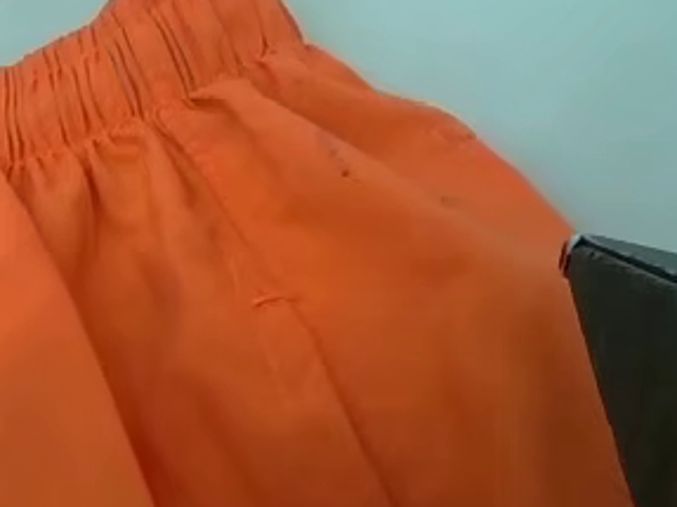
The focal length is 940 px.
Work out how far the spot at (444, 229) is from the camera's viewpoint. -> ~0.145 m
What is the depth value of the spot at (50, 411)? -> ~0.131 m
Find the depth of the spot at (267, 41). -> ~0.187 m
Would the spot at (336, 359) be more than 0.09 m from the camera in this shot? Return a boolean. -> true
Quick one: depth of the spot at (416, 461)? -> ~0.130 m
